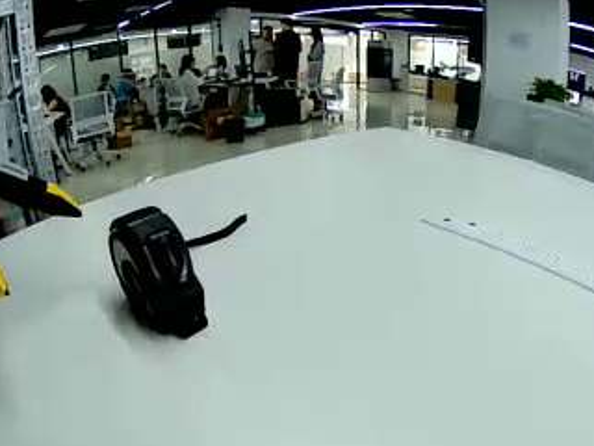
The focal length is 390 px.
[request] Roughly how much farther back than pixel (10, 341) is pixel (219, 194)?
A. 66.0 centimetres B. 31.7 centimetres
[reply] B
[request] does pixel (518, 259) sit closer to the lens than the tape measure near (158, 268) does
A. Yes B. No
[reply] B
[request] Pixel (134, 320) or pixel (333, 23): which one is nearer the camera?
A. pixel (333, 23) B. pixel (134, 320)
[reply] B
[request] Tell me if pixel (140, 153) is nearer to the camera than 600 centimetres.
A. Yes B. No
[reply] A
